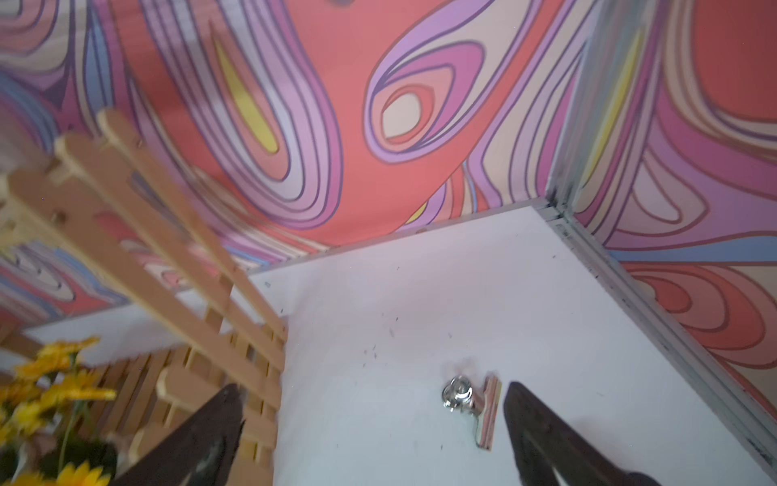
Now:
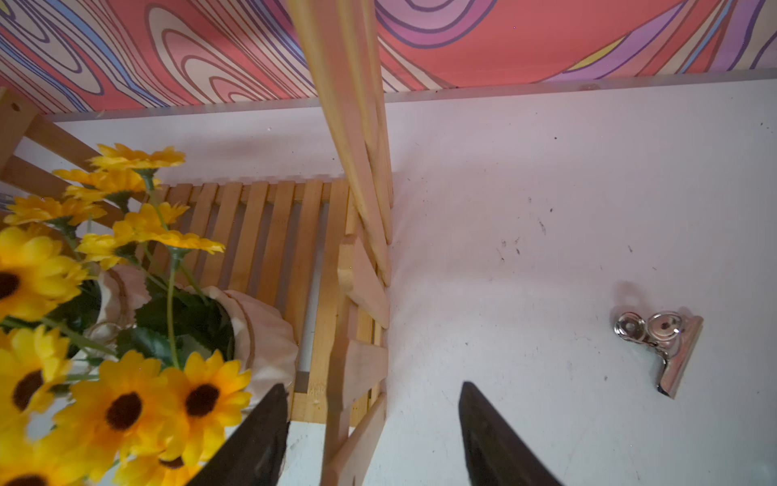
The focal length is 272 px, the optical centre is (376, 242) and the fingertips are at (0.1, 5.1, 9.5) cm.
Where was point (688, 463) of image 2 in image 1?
out of view
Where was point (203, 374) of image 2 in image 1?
[71, 482]
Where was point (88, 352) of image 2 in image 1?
out of view
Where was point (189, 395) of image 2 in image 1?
out of view
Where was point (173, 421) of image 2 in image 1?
out of view
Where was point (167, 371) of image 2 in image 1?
[45, 481]
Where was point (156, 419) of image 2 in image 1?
out of view
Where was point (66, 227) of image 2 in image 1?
[6, 408]
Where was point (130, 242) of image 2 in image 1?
[52, 406]
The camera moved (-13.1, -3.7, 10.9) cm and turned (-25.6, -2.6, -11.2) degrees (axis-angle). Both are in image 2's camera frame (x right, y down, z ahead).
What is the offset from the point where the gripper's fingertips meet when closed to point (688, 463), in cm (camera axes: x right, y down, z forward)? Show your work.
Same point in image 1: out of view, so can't triangulate
Depth by eye ≈ 19.8 cm
Right of the camera ≈ 22.8 cm
Down from the camera ≈ 15.0 cm
Offset = (right, down, depth) − fingertips = (22.8, 15.0, 19.8) − (0.1, 5.1, 9.5) = (22.7, 9.9, 10.3) cm
Would closing now pinch that exact spot? no
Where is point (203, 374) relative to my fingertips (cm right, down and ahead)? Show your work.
Same point in image 1: (71, 482)
Lens distortion: small, but non-square pixels can throw off triangulation
Depth by eye ≈ 11.6 cm
Right of the camera ≈ -7.3 cm
Down from the camera ≈ 5.2 cm
Offset = (right, down, depth) − fingertips = (-7.3, 5.2, 11.6) − (0.1, 5.1, 9.5) = (-7.4, 0.1, 2.1) cm
Would closing now pinch that exact spot? no
